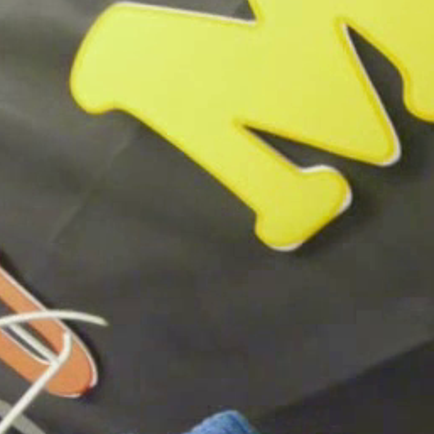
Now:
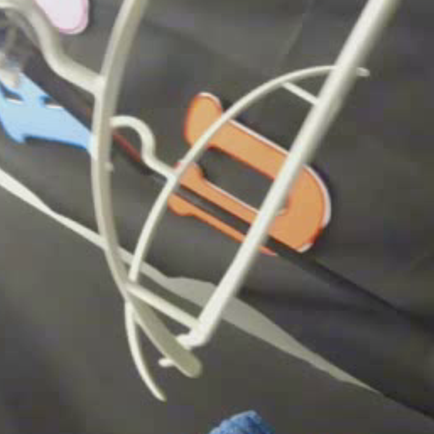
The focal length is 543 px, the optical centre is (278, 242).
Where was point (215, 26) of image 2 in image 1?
out of view
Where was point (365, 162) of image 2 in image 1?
[133, 347]
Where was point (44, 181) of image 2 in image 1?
out of view
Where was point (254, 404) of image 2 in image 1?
out of view
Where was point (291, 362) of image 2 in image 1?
out of view
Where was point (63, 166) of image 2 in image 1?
out of view
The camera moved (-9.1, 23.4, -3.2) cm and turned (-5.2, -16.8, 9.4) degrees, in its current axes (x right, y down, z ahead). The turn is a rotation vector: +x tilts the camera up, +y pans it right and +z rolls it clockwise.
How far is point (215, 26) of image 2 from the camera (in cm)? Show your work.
Match in image 1: out of view, so can't triangulate
Estimated depth ≈ 68.3 cm
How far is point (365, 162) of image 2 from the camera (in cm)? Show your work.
Match in image 1: (133, 347)
Lens distortion: too large to triangulate
Estimated depth ≈ 75.4 cm
